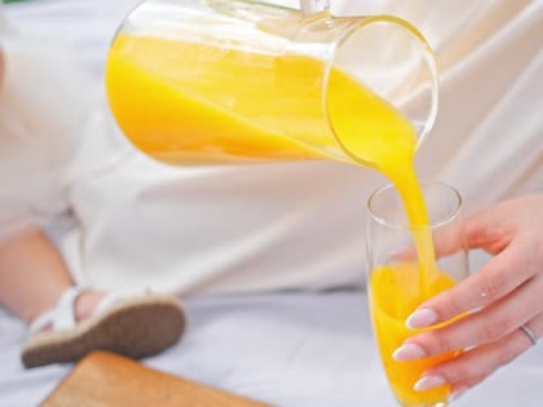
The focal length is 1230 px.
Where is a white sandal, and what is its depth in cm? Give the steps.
Position in the image: (105, 327)
Endpoints: (28, 339), (184, 315)
Span in pixels = sqrt((184 - 28)^2 + (339 - 315)^2) = 158 px
Real span ≈ 12.5 cm
Distance = focal length * real span / span in pixels = 1230 * 12.5 / 158 = 97.3 cm
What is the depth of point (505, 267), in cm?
78.5
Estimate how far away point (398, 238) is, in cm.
79.3
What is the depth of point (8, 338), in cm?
104.5
